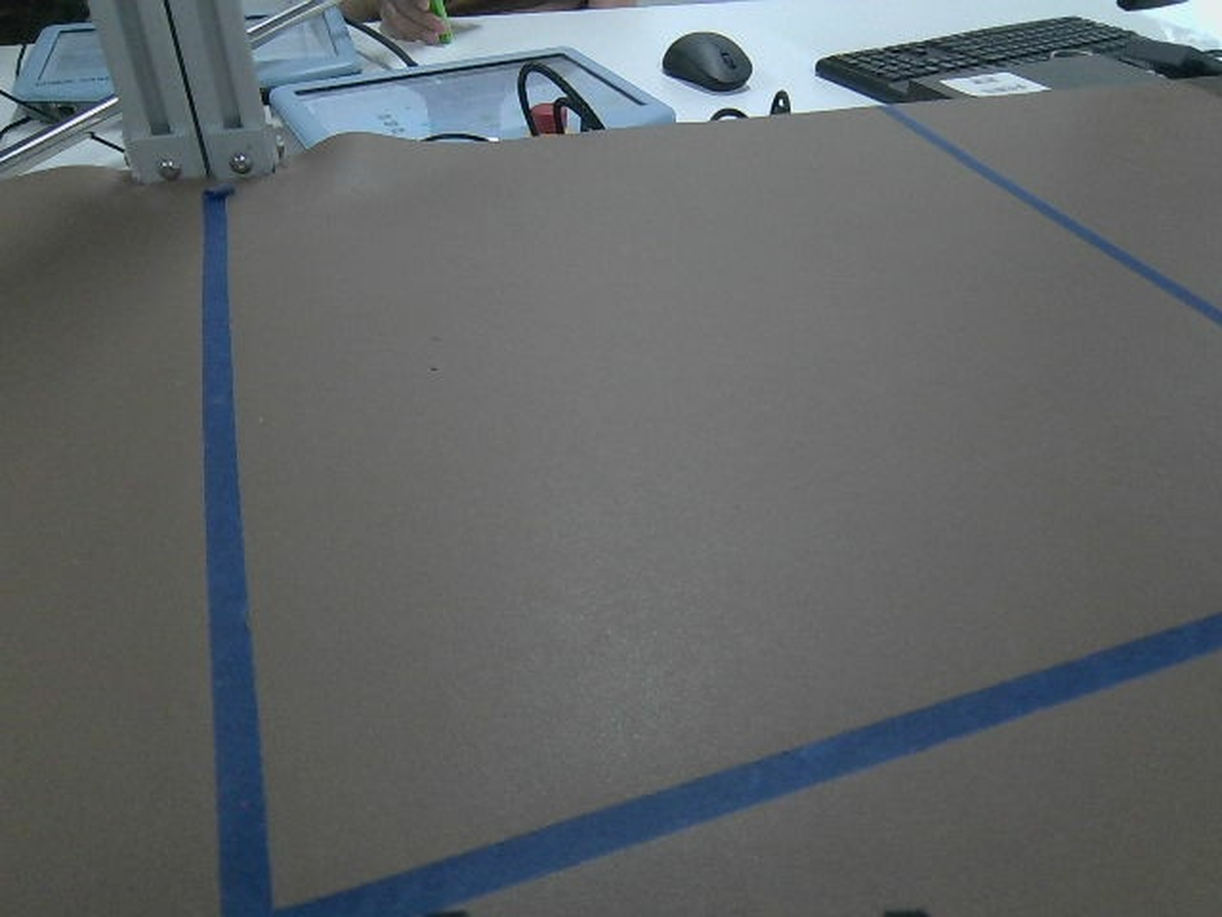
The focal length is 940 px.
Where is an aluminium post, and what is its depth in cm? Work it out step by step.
Pixel: (182, 86)
Endpoints: (119, 103), (254, 68)
Size in pixels = √((254 - 119)² + (103 - 68)²) = 139 px
Physical size ≈ 6.4 cm
Depth = focal length · physical size / size in pixels = 940 · 6.4 / 139 = 43.3 cm
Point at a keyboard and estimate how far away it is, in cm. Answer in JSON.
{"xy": [974, 48], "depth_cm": 86.9}
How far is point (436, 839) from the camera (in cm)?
20.3
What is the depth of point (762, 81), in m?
0.850
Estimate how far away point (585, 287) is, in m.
0.394
